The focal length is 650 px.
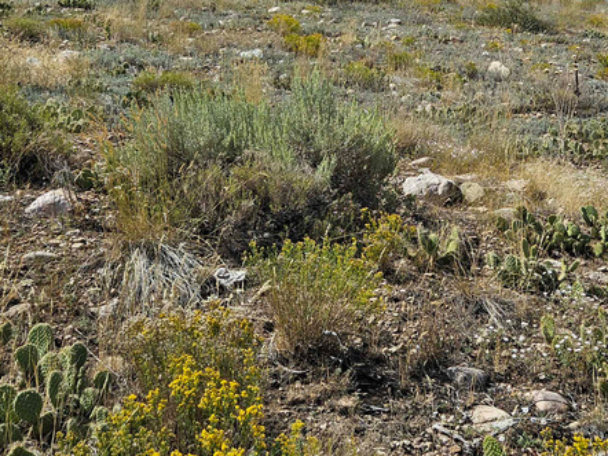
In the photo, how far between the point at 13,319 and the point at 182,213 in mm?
1008

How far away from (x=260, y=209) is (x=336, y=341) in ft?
4.38

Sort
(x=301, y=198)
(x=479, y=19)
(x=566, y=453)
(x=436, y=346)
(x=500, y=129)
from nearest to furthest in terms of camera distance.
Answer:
(x=566, y=453) → (x=436, y=346) → (x=301, y=198) → (x=500, y=129) → (x=479, y=19)

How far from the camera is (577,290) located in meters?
3.33

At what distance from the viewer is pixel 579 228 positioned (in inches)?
163

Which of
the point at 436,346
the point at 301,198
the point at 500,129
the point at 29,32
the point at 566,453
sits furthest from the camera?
the point at 29,32

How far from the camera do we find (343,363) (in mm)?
2997

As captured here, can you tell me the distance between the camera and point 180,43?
31.4ft

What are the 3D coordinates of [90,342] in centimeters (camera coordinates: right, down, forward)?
(-92, 48, 316)

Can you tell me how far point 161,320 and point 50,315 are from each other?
778 millimetres

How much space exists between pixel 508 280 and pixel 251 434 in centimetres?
186

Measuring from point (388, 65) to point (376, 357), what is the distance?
265 inches

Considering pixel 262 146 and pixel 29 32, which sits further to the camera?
pixel 29 32

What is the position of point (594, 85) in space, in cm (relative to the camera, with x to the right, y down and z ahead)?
(428, -207, 878)

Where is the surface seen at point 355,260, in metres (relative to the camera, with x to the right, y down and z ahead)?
(0.27, 0.14, 3.22)

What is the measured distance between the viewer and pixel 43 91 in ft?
22.4

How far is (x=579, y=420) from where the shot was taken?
2.53m

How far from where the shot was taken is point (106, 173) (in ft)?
14.3

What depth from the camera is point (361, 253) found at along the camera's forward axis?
3946 mm

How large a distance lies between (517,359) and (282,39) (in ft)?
27.5

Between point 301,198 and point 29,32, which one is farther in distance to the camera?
point 29,32

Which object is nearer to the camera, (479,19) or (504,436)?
(504,436)

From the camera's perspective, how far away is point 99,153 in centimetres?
504
